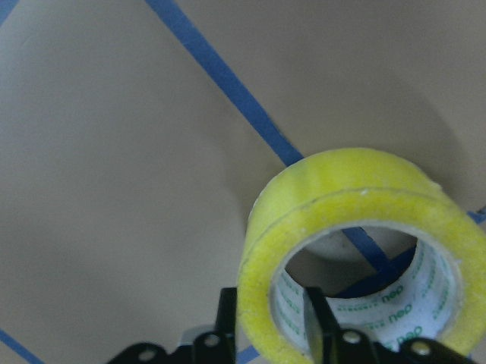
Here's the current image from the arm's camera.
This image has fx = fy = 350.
the tape at (332, 191) lateral offset: right: 2.2 centimetres
up-down alignment to the tape at (332, 191), tool frame: up: 5.8 centimetres
